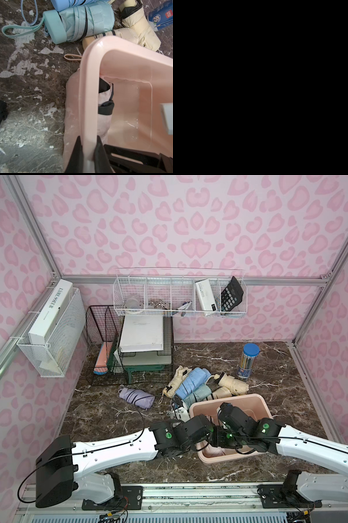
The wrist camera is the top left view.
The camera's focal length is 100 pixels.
Between the point at [127, 58] and the point at [34, 151], the object deeper in the scene is the point at [34, 151].
The real-world distance between the pencil tube @ [163, 14] and the point at [35, 34] is approximately 35 cm.
For the point at [68, 54] versus the point at [22, 112], closer to the camera is the point at [22, 112].
The straight-line distance between the point at [22, 112] and the point at [103, 165] is 17 cm.
Judging by eye, the pencil tube @ [163, 14] is 28 cm from the camera.
